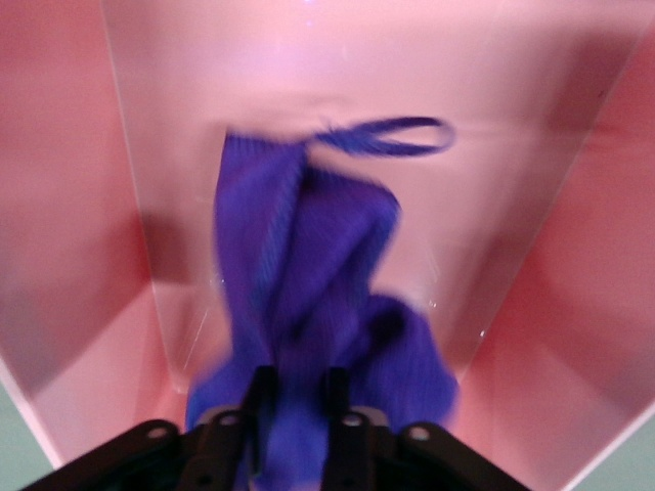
The remaining forward travel before the fingers are even with the bin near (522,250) is 62 millimetres.
The separation between the fingertips and the cloth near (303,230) measures 66 millimetres.
For alignment with the bin, the direction of travel is right.
To line the gripper up with the bin in its own frame, it must move 51 millimetres up.
